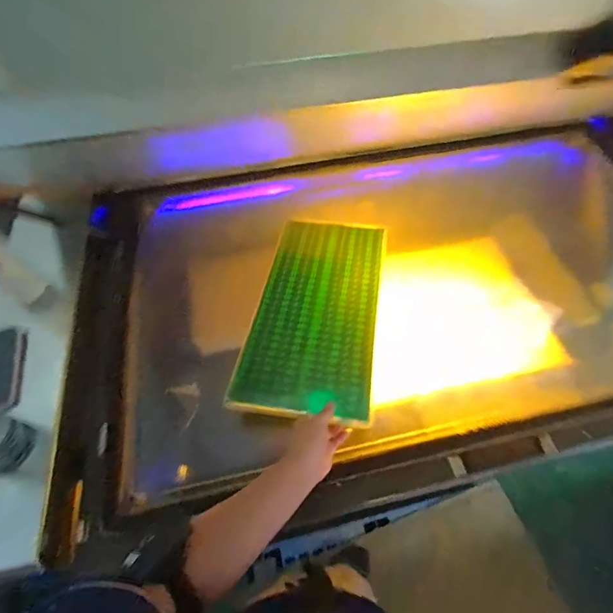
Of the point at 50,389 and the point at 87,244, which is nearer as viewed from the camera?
the point at 50,389

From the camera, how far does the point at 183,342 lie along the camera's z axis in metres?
0.876

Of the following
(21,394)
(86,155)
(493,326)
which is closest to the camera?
(21,394)

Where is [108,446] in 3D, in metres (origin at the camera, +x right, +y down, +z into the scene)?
(-0.335, 0.242, 0.662)

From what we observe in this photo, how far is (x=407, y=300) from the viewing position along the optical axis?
3.561 feet

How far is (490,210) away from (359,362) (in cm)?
81.8

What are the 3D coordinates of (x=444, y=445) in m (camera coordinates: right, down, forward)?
(0.235, 0.237, 0.612)

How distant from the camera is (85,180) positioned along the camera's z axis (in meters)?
0.789

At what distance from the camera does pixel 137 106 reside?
2.587 feet

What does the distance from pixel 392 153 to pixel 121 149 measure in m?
0.712

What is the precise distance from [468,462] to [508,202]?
89.5 centimetres

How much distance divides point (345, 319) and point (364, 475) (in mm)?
285

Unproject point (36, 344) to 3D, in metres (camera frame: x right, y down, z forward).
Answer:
(-0.475, 0.070, 0.709)

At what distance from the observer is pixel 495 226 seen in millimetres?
1183

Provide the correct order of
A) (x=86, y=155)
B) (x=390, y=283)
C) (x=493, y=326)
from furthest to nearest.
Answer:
(x=390, y=283) > (x=493, y=326) > (x=86, y=155)

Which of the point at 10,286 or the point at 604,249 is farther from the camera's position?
the point at 604,249

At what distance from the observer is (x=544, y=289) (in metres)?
1.085

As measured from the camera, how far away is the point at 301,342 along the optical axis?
699mm

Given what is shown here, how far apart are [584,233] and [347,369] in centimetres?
94.7

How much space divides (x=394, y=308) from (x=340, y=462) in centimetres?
57.3

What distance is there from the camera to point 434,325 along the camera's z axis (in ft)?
3.426

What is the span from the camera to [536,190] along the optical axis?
113.4 centimetres

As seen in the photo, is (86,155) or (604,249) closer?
(86,155)
